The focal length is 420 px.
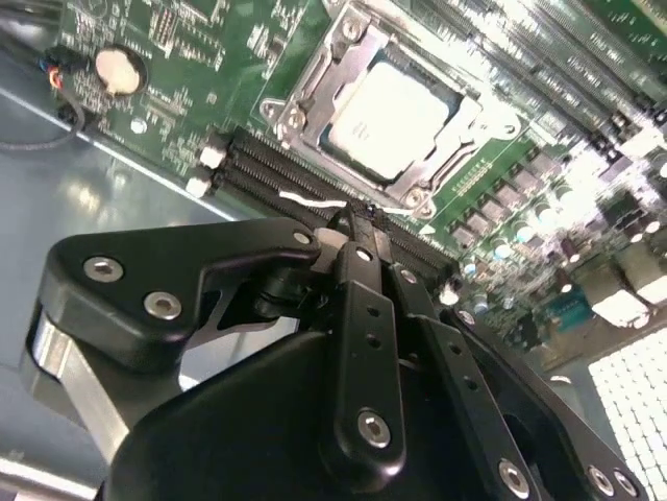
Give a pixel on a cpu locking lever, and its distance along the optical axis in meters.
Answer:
(320, 204), 0.222 meters

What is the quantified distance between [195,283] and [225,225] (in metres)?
0.024

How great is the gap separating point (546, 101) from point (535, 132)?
0.014 m

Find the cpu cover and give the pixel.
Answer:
[313,82]

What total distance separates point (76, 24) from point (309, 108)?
0.108 m

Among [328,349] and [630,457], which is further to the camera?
[630,457]

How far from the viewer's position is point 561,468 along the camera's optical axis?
8.1cm

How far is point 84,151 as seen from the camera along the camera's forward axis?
7.98 inches

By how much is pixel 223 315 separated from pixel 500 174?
0.507 ft

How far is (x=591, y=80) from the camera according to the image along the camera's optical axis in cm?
16.5

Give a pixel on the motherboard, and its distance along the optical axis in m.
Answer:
[187, 63], 0.184 m

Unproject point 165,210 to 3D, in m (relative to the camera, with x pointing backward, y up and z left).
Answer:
(-0.209, 0.019, 0.084)

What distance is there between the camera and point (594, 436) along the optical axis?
8.9 cm

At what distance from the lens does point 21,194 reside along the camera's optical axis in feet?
0.564

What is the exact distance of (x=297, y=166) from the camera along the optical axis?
0.686 ft

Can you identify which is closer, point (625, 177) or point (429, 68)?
point (429, 68)

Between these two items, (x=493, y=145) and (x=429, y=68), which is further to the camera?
(x=493, y=145)

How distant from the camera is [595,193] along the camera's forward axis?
199 millimetres

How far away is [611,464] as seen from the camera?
0.271ft

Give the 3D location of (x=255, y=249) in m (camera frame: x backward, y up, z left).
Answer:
(-0.096, 0.000, 0.018)
